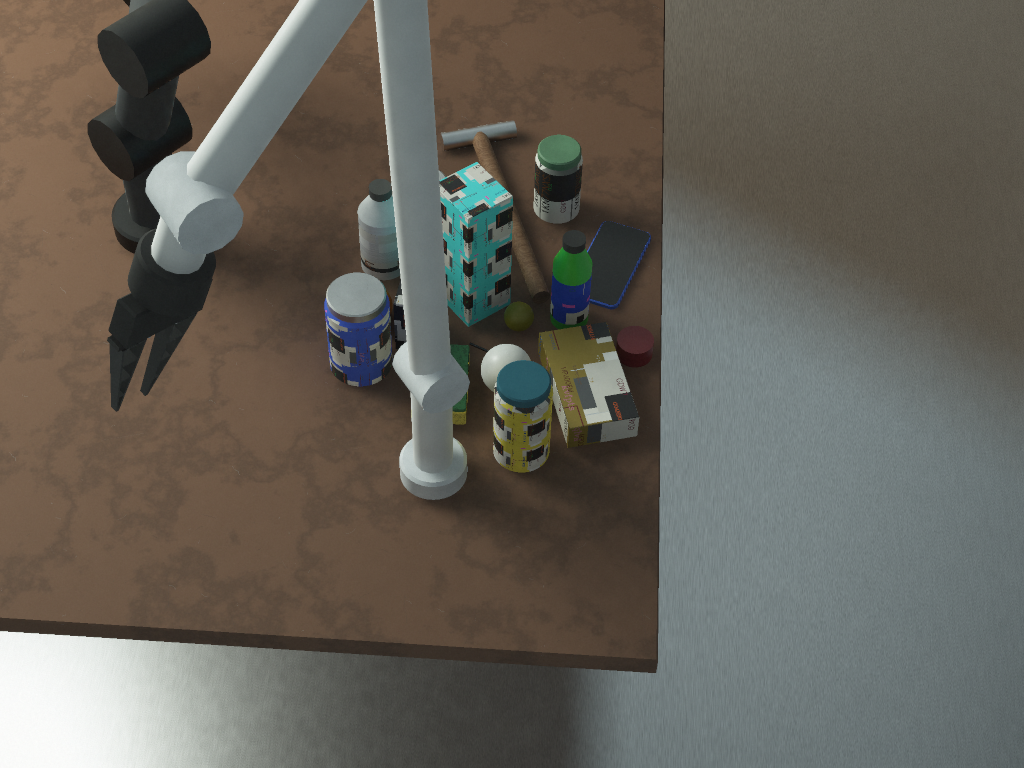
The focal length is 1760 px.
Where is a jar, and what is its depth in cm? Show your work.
Pixel: (558, 179)
Edge pixels: (556, 223), (560, 135)
Size in the image = sqrt((560 - 556)**2 + (223 - 135)**2) = 88 px
True size ~ 12.6 cm
Distance = focal length * true size / size in the image = 1760 * 12.6 / 88 = 252.0 cm
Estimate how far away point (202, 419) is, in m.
2.242
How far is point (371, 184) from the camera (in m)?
2.308
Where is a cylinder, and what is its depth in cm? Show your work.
Pixel: (635, 346)
Edge pixels: (635, 326), (635, 367)
Size in the image = 367 - 326 = 41 px
True size ~ 5.5 cm
Distance = focal length * true size / size in the image = 1760 * 5.5 / 41 = 236.1 cm
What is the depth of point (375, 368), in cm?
225.5
